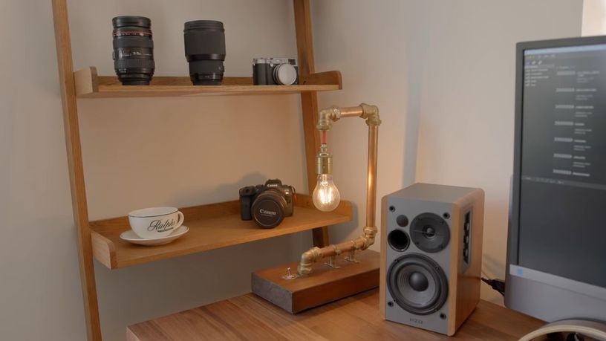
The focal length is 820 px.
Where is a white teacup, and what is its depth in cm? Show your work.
Location: (155, 221)
Endpoints: (131, 223), (183, 218)
Span in the image = sqrt((183 - 131)**2 + (223 - 218)**2) = 52 px
Physical span ~ 11.0 cm
Depth = focal length * physical span / span in the image = 820 * 11.0 / 52 = 173.5 cm
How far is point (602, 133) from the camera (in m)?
1.304
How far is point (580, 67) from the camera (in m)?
1.316
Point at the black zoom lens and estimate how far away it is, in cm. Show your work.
Location: (133, 50)
Endpoints: (130, 16), (137, 85)
Span in the image = sqrt((137 - 130)**2 + (85 - 16)**2) = 69 px
Physical span ~ 13.6 cm
Depth = focal length * physical span / span in the image = 820 * 13.6 / 69 = 161.6 cm
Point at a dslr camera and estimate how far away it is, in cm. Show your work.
Location: (266, 203)
Endpoints: (240, 208), (292, 198)
Span in the image = sqrt((292 - 240)**2 + (208 - 198)**2) = 53 px
Physical span ~ 12.0 cm
Depth = focal length * physical span / span in the image = 820 * 12.0 / 53 = 185.7 cm
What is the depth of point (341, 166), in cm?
204.7
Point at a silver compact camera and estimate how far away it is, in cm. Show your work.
Location: (275, 71)
Endpoints: (252, 70), (298, 72)
Span in the image = sqrt((298 - 252)**2 + (72 - 70)**2) = 46 px
Physical span ~ 10.2 cm
Depth = focal length * physical span / span in the image = 820 * 10.2 / 46 = 181.8 cm
